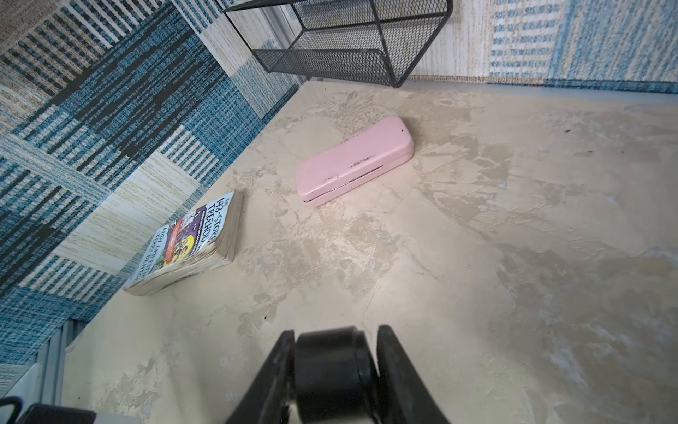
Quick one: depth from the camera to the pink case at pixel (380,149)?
Maybe 30.2cm.

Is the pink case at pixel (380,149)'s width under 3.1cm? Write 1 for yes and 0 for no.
0

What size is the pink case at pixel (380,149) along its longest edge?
It measures roughly 16.0cm.

